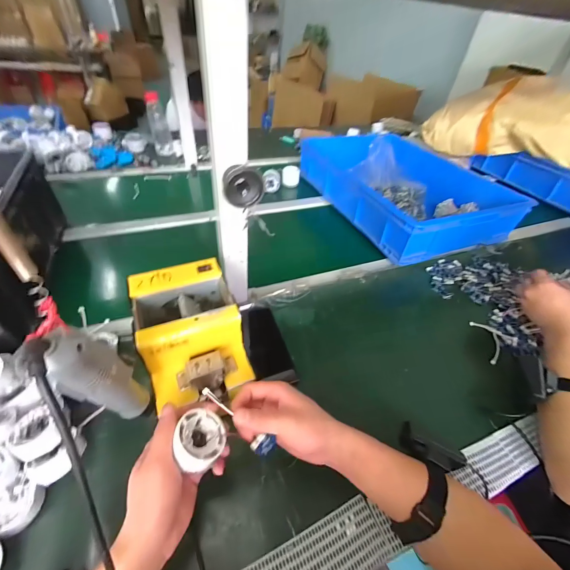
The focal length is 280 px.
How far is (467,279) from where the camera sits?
651 millimetres

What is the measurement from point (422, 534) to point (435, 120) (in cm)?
123.3

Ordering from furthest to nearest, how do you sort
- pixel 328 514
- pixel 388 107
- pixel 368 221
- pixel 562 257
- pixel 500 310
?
pixel 388 107 > pixel 562 257 > pixel 368 221 > pixel 500 310 > pixel 328 514

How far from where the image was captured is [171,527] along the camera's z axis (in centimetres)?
25.7

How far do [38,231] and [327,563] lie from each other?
75.6 centimetres

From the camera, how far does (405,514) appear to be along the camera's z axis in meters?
0.292

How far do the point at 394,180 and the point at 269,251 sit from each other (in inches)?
20.70

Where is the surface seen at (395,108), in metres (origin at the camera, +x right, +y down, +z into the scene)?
(0.769, -1.219, 1.922)

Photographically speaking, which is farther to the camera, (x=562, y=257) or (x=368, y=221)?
(x=562, y=257)

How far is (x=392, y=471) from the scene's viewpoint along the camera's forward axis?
0.296 metres

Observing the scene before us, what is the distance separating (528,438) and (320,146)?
932 millimetres

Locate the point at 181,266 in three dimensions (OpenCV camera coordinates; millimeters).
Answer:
(-150, -27, 402)

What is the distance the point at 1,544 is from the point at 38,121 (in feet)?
6.486

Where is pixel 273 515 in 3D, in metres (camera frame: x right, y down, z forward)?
(-0.014, 0.270, 0.326)

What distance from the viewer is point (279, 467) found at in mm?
358

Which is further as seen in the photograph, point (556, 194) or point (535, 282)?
point (556, 194)

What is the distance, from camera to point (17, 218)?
48.3 cm

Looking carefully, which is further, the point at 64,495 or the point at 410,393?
the point at 410,393

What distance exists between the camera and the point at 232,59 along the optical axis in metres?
0.291

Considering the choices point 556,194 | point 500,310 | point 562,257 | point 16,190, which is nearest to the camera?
point 16,190

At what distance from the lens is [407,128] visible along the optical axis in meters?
1.463

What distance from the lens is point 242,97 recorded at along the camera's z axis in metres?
0.314

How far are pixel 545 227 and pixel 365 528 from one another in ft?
4.214
